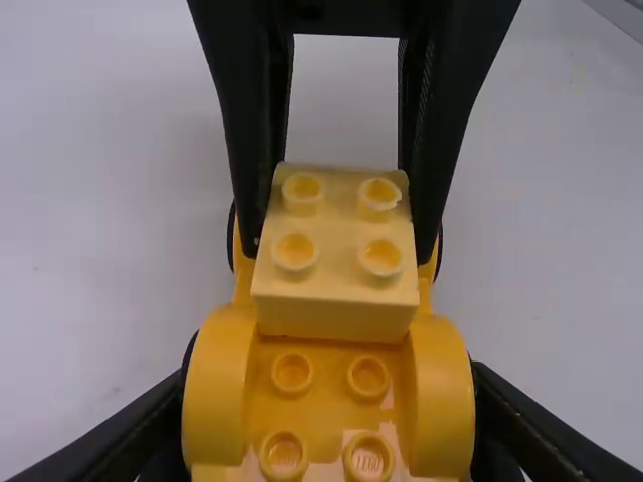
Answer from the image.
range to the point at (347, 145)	0.18 meters
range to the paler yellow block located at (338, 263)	0.08 meters
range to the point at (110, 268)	0.13 meters
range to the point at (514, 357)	0.11 meters
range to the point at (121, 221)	0.14 meters
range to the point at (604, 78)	0.25 meters
